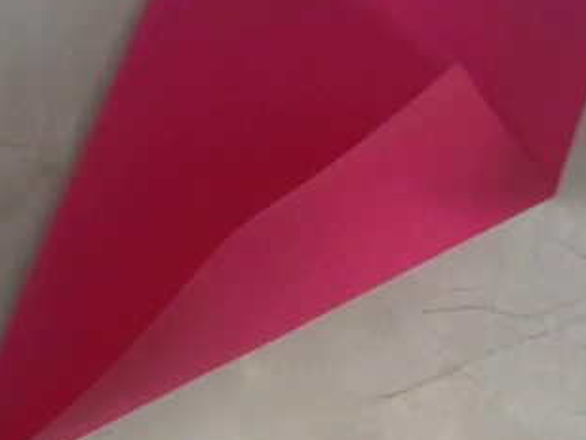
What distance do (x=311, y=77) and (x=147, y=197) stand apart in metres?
0.04

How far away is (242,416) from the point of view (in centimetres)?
14.1

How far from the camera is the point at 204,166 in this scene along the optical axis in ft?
0.43

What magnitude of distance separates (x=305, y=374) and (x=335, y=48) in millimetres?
64

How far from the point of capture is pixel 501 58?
0.17 m

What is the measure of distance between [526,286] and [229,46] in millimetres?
101

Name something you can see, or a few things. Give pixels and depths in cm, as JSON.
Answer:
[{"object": "paper", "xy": [324, 98], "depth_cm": 14.4}]

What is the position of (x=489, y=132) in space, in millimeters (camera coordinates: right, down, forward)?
(46, -20, 173)

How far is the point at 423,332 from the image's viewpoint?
16.7 cm

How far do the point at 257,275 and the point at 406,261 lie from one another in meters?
0.04

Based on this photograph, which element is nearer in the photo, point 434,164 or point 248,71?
point 248,71

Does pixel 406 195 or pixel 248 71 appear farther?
pixel 406 195

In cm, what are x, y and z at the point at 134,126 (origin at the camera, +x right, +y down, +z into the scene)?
(-2.5, -1.5, 12.4)

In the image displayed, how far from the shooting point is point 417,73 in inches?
6.20

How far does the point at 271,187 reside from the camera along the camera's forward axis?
13.8 cm

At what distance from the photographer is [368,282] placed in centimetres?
15.6

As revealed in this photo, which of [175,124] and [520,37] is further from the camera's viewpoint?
[520,37]

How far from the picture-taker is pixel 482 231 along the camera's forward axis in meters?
0.17
